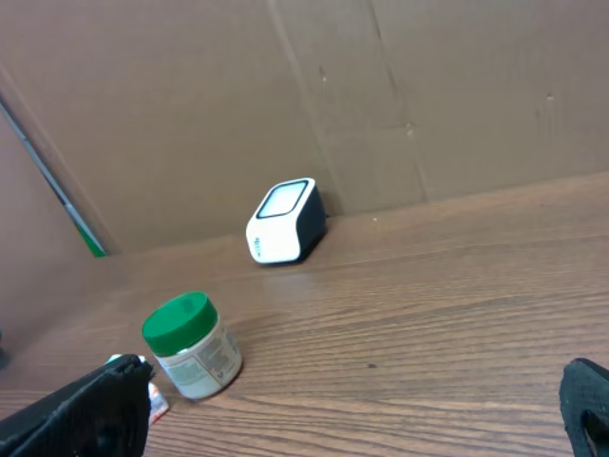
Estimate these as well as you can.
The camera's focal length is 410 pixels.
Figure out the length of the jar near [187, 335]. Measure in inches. 3.9
